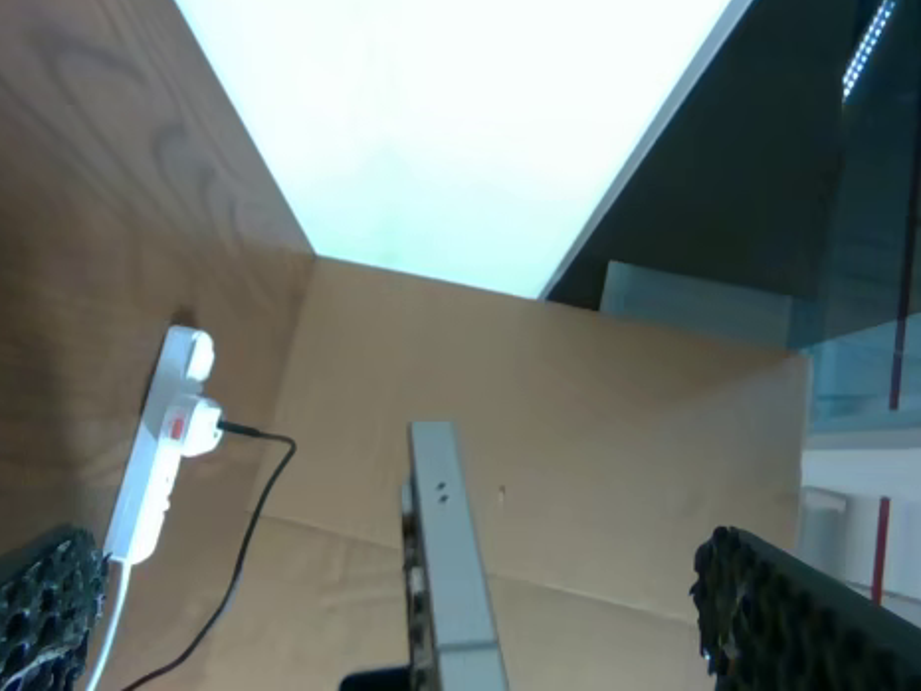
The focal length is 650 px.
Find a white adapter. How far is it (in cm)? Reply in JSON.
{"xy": [179, 432], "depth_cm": 53.2}
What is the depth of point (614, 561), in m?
0.895
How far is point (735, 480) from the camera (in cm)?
90.6
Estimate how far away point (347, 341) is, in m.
0.989
